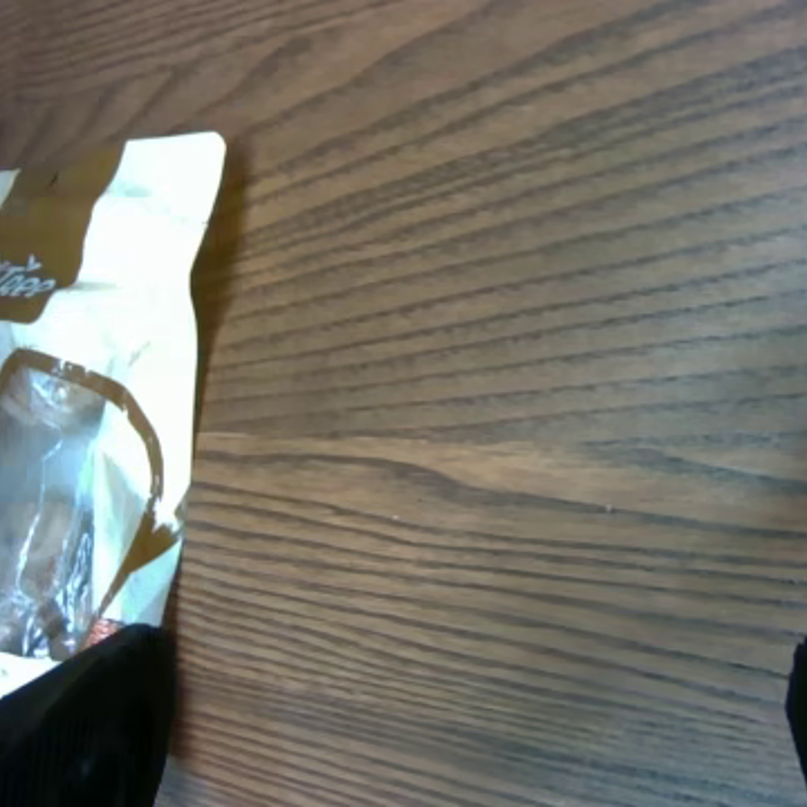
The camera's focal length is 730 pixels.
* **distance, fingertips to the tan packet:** 7.3 inches
